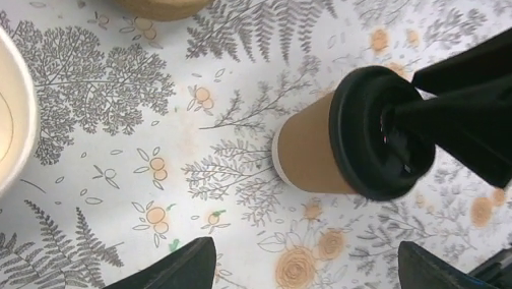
Projected onto the approach axis, the distance from the fingertips to the black lid comes to 96 mm.
Measured at the fingertips, my distance to the table cloth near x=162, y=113 is 186 mm.
The remaining forward travel before the fingers are even with the cup near x=340, y=146 is 97 mm.
The side offset from the fingertips to the cup near x=340, y=146 works out to 20 mm right.
